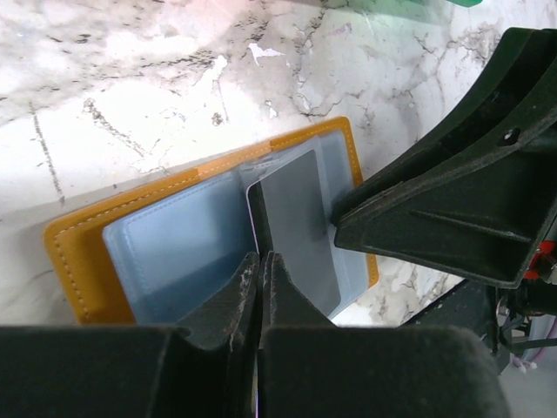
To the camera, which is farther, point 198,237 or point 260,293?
point 198,237

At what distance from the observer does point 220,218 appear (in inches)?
6.00

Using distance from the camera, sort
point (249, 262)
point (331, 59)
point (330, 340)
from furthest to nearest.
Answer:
point (331, 59), point (249, 262), point (330, 340)

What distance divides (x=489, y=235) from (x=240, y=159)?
11.4 cm

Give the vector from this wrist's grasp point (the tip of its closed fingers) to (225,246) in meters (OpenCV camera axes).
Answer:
(-0.016, -0.005, 0.005)

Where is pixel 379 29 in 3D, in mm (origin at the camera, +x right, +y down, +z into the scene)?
(62, -109, 229)

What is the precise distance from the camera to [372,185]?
182 millimetres

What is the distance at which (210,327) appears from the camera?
75 millimetres

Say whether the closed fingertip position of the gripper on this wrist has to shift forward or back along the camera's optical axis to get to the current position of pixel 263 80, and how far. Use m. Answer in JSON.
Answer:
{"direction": "forward", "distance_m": 0.023}

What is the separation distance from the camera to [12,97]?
111 millimetres

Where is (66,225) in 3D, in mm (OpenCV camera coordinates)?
(-66, 5, 118)

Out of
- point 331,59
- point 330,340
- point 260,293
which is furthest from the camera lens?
point 331,59

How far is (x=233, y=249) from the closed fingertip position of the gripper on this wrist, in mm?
16

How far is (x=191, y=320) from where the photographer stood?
0.081 metres

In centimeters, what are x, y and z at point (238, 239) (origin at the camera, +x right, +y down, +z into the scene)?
(-1.7, 1.3, 15.9)

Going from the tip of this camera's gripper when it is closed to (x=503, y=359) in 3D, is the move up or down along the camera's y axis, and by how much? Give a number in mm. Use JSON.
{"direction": "down", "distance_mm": 142}

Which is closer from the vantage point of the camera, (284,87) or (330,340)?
(330,340)

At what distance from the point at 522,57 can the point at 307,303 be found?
0.489ft

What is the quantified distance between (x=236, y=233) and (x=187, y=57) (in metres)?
0.073

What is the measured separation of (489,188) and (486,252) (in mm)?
31

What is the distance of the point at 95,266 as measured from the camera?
123 mm

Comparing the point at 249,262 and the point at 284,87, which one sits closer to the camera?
the point at 249,262

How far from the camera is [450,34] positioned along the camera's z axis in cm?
28.9

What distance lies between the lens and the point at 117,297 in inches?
5.01

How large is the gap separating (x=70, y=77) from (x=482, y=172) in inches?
6.08

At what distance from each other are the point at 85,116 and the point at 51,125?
1.1 centimetres

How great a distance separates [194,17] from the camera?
148 millimetres
